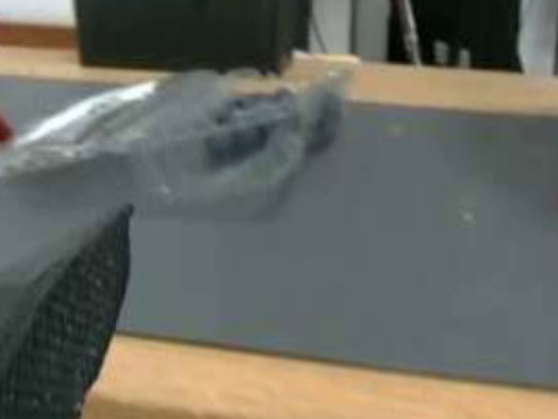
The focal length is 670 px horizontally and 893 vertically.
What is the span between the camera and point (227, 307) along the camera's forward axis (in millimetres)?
263

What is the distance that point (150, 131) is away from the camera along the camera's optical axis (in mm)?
386

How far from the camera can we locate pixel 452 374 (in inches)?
8.68

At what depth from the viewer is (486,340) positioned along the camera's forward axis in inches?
9.40

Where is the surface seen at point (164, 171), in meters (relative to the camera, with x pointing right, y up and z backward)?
(-0.063, 0.015, -0.382)

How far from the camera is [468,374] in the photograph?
22.0 centimetres

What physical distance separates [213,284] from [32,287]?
0.19 m

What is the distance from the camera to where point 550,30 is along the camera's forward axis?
98.14 inches

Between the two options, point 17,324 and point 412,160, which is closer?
point 17,324

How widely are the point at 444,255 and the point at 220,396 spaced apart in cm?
13.6

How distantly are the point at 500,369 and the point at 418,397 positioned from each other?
0.03 meters

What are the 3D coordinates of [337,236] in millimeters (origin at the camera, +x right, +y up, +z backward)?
(30, -11, -327)

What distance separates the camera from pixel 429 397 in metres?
0.21

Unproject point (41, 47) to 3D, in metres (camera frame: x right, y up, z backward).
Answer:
(-0.302, 0.156, -0.883)

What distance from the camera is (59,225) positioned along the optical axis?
33.6cm

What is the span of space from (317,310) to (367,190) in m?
0.14

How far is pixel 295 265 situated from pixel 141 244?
73 millimetres

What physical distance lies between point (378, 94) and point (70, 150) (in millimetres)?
350

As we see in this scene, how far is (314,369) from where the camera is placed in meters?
0.23
